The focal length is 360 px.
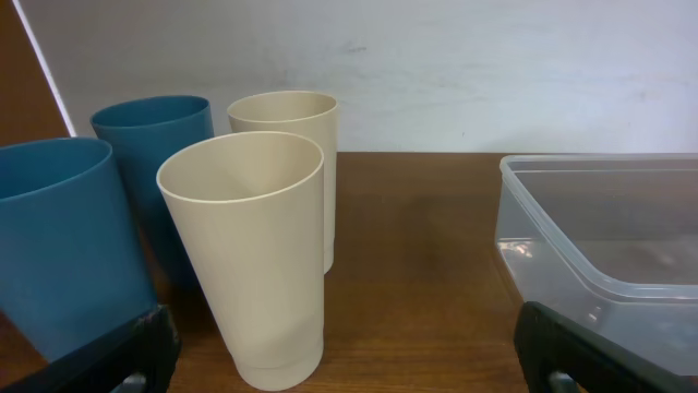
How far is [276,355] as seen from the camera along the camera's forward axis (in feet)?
0.75

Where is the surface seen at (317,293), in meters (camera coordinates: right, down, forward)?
(-0.021, 0.060, 0.224)

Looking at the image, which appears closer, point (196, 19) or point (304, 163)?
point (304, 163)

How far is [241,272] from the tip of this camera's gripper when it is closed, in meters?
0.10

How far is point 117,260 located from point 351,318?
0.610 feet

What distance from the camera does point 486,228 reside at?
0.42m

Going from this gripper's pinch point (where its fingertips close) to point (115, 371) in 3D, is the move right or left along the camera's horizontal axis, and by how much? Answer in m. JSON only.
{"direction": "left", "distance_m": 0.047}

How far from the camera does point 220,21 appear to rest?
1.772 feet

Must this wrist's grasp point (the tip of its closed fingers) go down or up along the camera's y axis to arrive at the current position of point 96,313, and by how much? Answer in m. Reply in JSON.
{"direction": "down", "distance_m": 0.039}

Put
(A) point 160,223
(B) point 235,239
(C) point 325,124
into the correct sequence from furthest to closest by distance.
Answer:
(A) point 160,223, (C) point 325,124, (B) point 235,239

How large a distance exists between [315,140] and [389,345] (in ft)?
0.57

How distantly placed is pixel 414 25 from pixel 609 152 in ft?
1.34

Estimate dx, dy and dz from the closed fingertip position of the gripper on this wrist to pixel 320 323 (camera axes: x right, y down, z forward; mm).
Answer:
(-20, 54, 150)

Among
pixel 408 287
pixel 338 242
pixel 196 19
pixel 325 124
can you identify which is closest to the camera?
pixel 325 124

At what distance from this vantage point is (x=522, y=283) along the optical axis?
0.33 metres

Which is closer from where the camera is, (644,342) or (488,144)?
(644,342)

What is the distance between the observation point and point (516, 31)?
52.7 cm

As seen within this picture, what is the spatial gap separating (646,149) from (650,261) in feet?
1.15

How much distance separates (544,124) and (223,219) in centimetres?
59.8

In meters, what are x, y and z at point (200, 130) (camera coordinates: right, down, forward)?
(-0.119, -0.053, 0.279)

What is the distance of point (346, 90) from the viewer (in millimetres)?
584

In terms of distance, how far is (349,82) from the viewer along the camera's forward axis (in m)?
0.58

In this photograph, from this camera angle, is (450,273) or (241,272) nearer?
(241,272)

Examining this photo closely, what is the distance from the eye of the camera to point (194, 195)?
0.720 feet

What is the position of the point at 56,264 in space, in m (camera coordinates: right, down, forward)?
(-0.160, 0.036, 0.190)

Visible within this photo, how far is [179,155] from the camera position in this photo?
0.20m

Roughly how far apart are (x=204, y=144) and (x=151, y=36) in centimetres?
46.2
